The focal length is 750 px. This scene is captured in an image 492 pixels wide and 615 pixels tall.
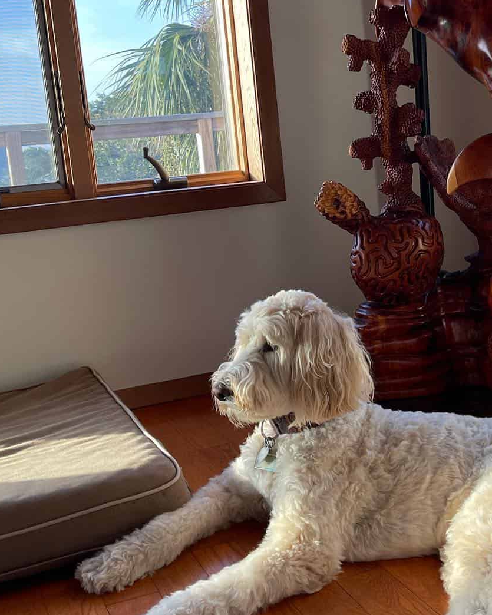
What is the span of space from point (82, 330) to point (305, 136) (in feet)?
3.97

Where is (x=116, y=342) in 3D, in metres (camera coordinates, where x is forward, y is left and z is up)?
(2.98, 0.51, -0.13)

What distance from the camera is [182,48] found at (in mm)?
3075

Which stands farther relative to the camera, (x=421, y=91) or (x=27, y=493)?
(x=421, y=91)

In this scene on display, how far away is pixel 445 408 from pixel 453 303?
0.35 metres

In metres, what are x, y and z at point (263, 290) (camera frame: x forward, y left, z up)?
(3.15, -0.07, 0.07)

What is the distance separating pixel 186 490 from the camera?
198cm

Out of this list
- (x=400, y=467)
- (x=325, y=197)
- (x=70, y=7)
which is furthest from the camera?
(x=70, y=7)

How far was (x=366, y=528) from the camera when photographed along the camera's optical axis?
1712 millimetres

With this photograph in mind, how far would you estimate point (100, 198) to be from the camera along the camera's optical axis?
113 inches

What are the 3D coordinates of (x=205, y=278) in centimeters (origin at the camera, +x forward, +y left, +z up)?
(305, 16, 12)

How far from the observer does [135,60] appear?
3.00 m

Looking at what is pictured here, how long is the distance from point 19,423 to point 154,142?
126cm

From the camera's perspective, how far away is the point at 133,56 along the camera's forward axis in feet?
9.84

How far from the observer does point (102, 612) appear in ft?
5.47

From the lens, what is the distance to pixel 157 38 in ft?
9.93

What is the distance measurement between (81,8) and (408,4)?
136cm

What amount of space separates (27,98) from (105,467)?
160 centimetres

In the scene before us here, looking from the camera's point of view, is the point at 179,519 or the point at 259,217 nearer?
the point at 179,519

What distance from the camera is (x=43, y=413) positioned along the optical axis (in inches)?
99.6

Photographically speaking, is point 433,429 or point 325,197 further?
point 325,197

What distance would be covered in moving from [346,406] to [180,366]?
59.8 inches

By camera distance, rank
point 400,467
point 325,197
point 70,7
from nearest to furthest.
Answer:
point 400,467 → point 325,197 → point 70,7
